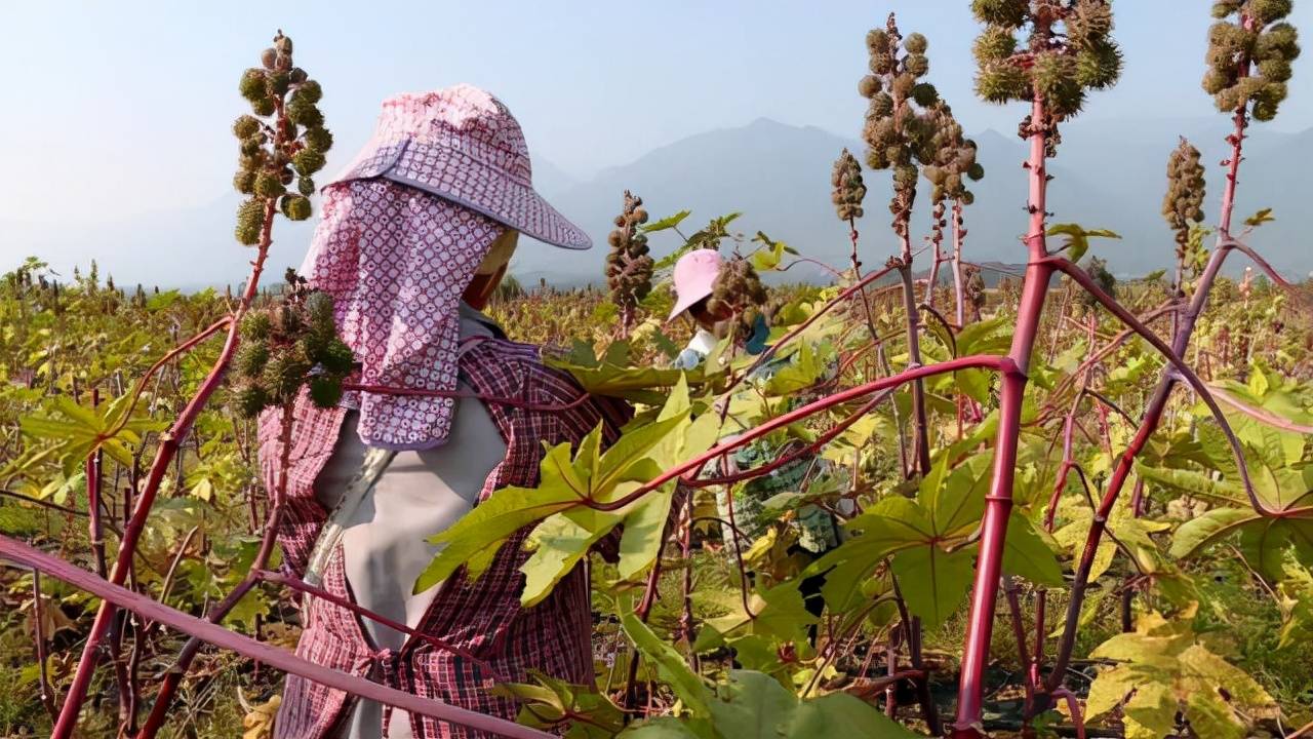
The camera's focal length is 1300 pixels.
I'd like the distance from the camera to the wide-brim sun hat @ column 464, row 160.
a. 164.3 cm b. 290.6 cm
a
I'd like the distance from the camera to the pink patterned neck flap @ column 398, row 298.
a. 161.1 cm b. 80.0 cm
a
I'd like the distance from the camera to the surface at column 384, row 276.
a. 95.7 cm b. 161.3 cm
b
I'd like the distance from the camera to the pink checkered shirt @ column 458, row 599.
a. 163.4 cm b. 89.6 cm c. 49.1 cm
a
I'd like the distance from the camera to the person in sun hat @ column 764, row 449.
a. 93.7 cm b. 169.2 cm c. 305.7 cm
c
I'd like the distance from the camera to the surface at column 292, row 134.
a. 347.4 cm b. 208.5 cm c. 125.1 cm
c
